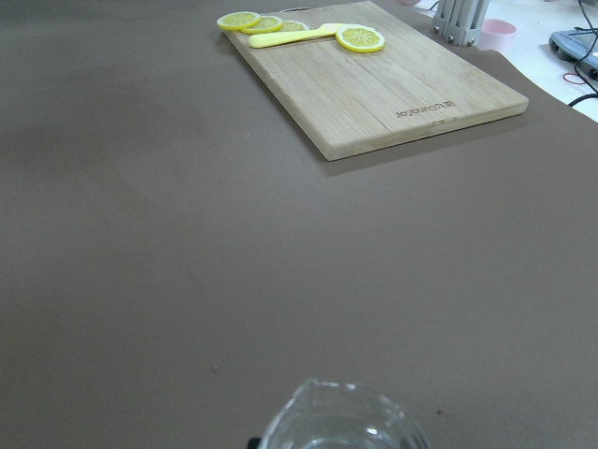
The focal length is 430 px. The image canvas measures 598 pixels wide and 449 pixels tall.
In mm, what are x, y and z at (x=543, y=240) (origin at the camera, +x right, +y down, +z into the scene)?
(186, 13, 330)

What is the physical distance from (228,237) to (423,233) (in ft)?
0.486

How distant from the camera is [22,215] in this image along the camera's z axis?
1.074 feet

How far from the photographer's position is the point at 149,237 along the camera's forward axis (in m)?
0.317

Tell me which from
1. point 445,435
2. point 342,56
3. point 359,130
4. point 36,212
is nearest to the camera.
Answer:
point 445,435

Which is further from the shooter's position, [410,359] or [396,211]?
[396,211]

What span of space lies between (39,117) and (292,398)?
0.374m

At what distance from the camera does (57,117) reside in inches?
16.80

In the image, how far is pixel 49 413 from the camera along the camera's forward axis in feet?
0.735

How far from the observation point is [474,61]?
54.0 cm

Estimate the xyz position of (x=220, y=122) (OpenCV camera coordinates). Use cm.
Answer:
(-8.0, -10.1, 43.3)

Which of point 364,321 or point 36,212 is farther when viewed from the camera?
point 36,212

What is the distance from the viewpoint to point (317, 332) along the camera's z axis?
0.265 meters

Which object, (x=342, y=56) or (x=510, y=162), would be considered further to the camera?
(x=342, y=56)

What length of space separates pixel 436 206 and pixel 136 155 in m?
0.264

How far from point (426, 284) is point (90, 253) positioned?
235mm

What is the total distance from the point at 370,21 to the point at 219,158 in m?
0.350

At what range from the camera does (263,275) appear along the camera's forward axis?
0.296 meters

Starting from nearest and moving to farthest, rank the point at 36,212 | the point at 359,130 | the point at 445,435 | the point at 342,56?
the point at 445,435, the point at 36,212, the point at 359,130, the point at 342,56

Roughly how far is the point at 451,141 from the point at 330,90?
5.30 inches

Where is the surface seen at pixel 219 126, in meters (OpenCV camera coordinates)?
(-0.080, -0.095, 0.426)

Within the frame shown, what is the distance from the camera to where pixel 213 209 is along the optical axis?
34.1 centimetres

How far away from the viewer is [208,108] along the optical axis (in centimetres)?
45.2
